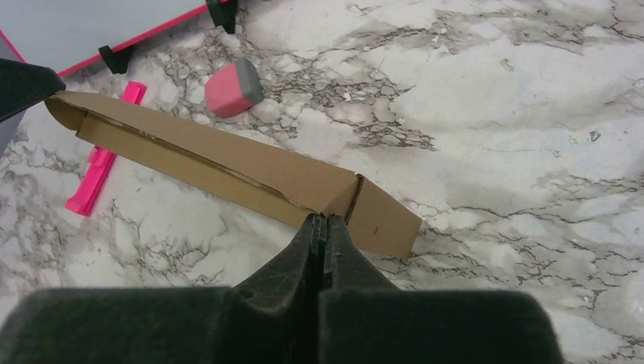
Q1. i need the depth for the surface at x=575, y=296
1: 17.5 in 2: 8.6 in 3: 35.3 in 4: 4.3 in
A1. 2

Q2. How far back from the lens is the surface at x=615, y=216?
1: 34.4 in 2: 17.3 in 3: 8.7 in
A2. 3

Q3. Estimate the distance between the camera and the surface at x=598, y=21.
1: 5.2 in 2: 2.7 in 3: 9.9 in
A3. 3

